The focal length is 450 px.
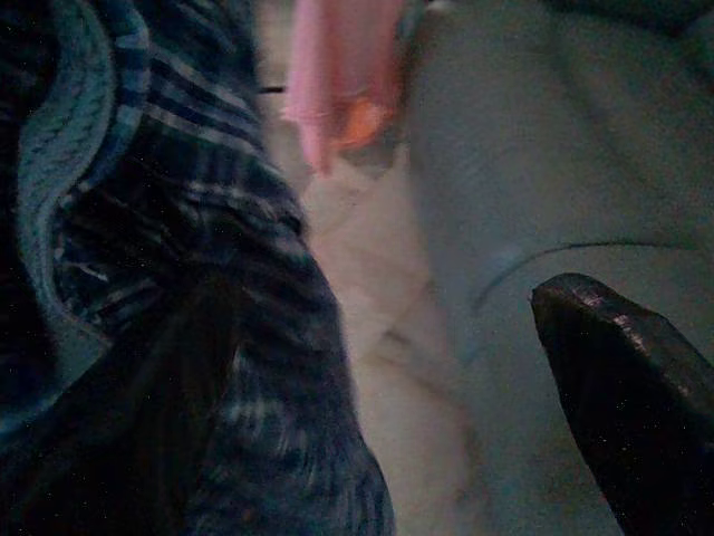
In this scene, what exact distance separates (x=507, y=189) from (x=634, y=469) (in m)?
0.485

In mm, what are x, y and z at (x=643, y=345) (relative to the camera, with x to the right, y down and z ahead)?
(43, 12, 67)

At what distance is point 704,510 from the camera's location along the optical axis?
57 mm

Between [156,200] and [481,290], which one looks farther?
[481,290]

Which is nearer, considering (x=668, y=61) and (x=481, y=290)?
(x=481, y=290)

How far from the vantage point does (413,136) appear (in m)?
0.769

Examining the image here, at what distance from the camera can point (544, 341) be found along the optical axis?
97mm

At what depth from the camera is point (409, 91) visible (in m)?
0.785

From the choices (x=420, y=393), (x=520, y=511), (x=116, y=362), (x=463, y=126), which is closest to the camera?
(x=116, y=362)

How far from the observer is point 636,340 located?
0.223 feet

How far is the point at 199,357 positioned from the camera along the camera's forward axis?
0.080 m

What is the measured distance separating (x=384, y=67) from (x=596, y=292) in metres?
0.823

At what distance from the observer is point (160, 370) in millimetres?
66

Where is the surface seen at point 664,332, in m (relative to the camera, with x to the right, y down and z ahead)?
(0.047, 0.011, 0.068)

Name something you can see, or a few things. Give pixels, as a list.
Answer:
- plaid garment (167,280)

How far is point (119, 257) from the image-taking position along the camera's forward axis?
0.090 meters

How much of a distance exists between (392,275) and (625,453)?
0.845 meters

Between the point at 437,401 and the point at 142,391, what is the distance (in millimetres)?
803
